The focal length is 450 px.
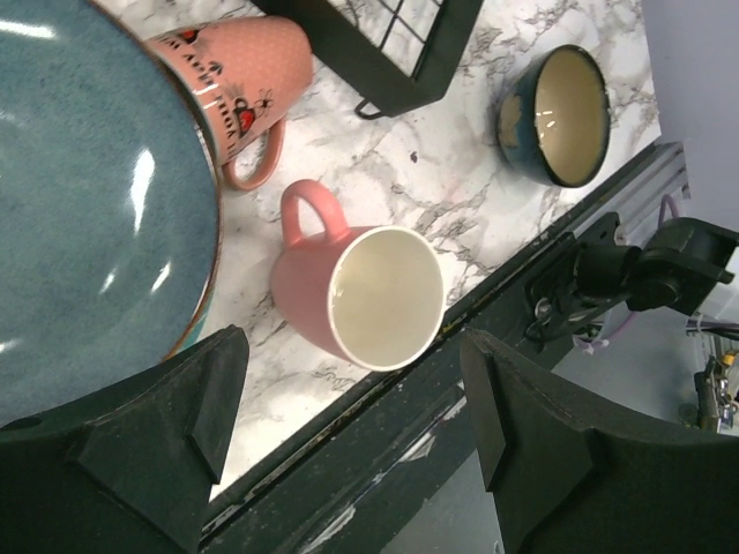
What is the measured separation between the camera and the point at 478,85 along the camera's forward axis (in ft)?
1.388

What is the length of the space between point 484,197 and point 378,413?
227mm

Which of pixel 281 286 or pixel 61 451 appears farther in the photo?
pixel 281 286

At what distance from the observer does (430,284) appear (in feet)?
0.920

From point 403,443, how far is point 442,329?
110mm

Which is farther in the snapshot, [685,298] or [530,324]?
[530,324]

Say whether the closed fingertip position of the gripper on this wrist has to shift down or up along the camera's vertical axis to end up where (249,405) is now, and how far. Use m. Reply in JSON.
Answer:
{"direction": "down", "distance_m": 0.068}

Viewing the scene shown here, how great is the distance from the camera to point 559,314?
0.515 metres

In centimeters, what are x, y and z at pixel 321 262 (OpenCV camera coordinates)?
(-2.8, -1.1, 24.6)

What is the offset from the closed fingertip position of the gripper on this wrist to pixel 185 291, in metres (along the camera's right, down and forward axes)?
(-0.092, -0.014, 0.089)

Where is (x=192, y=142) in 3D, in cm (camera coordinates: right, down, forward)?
(-9.2, -7.1, 22.9)

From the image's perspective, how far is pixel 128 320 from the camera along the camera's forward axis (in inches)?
9.02

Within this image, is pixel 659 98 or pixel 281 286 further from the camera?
pixel 659 98

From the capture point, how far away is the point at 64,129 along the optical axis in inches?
8.25

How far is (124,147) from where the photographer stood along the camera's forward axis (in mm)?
222

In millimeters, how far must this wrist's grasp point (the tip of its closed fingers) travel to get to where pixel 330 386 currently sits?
218

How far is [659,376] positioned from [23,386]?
2.602ft

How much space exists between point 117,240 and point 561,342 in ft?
1.568

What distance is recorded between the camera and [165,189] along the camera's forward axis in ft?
0.762

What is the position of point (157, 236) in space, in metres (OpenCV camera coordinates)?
(-0.112, -0.024, 0.234)

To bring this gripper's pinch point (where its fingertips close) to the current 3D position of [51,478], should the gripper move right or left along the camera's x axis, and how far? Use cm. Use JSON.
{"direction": "left", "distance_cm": 3.6}

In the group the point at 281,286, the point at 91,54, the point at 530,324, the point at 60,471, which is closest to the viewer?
the point at 60,471

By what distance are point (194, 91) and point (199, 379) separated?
0.162 metres

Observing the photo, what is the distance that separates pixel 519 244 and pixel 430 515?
0.939ft

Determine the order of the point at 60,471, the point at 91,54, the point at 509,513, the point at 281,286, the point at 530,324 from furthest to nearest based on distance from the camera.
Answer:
the point at 530,324 → the point at 281,286 → the point at 91,54 → the point at 509,513 → the point at 60,471

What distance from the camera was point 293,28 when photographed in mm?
261

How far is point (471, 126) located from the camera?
1.386 ft
